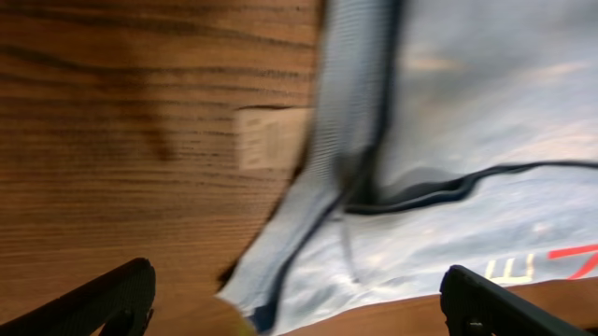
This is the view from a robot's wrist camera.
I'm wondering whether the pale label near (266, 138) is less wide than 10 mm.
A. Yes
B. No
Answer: B.
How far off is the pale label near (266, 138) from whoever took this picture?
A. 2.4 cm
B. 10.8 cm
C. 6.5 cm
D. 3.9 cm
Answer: B.
